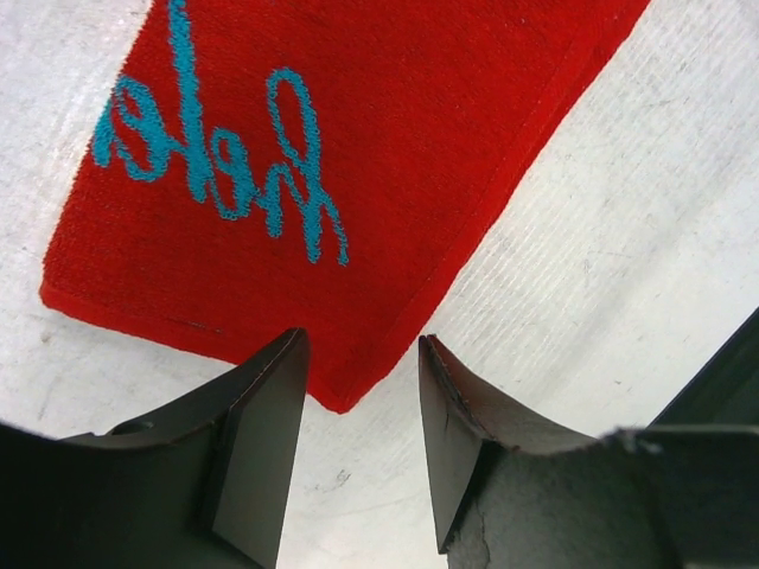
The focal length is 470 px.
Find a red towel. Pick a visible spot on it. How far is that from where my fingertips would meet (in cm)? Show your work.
Where the fingertips would meet: pixel (361, 343), depth ≈ 14.9 cm
Red towel: pixel (301, 162), depth ≈ 15.1 cm
Ahead = object depth − fingertip depth = 15.1 − 14.9 = 0.2 cm
Right of the fingertips ≈ -1.9 cm
Down from the fingertips ≈ -5.8 cm
Total distance = √(ahead² + right² + down²) = √(0.2² + (-1.9)² + (-5.8)²) = 6.1 cm
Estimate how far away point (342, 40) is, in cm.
13.9
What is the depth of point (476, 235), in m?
0.177
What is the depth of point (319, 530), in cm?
22.1
